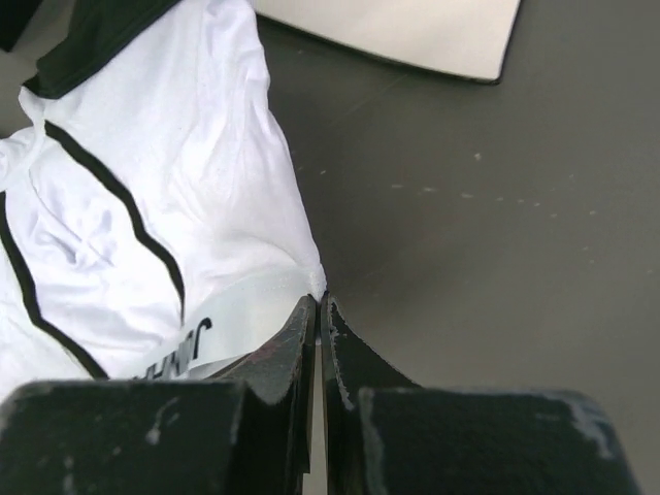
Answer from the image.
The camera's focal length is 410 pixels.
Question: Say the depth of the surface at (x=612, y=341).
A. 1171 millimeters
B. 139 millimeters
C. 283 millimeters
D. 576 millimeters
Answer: C

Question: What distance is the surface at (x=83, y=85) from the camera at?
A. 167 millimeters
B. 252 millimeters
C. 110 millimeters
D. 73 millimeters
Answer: B

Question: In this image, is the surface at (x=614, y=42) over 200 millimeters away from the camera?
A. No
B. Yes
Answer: B

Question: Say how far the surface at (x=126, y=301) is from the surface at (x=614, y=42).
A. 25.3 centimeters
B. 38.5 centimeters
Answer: B

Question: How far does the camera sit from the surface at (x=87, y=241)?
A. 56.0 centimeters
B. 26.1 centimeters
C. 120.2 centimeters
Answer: B

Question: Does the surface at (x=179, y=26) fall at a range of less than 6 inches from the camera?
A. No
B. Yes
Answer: A

